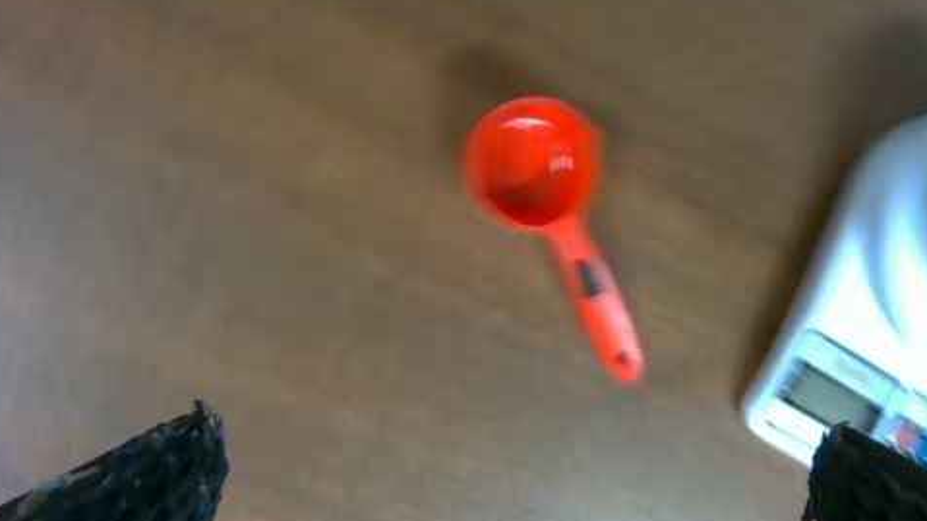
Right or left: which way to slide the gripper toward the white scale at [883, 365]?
right
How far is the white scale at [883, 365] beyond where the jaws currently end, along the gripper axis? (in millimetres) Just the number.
201
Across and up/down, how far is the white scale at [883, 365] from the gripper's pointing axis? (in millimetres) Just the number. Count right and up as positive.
(191, -139)
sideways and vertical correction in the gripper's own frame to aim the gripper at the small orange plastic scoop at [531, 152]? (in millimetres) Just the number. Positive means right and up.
(1, -24)
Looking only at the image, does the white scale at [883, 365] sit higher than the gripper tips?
yes
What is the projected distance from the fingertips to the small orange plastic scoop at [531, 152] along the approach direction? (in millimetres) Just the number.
212
